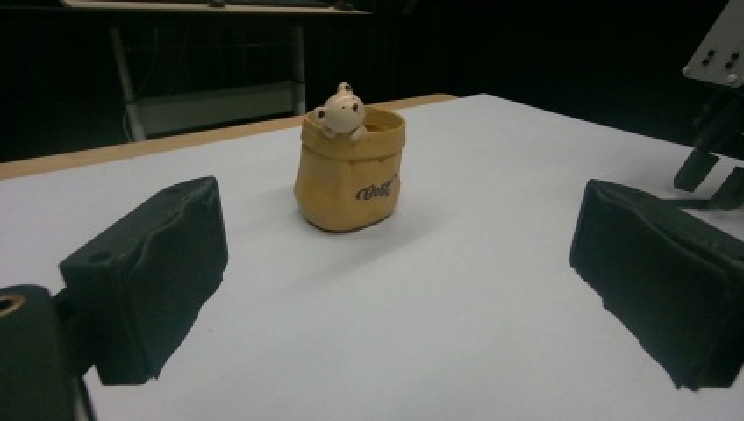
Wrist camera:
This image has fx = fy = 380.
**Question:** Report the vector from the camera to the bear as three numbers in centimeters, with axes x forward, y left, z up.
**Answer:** [23.8, 1.9, 6.2]

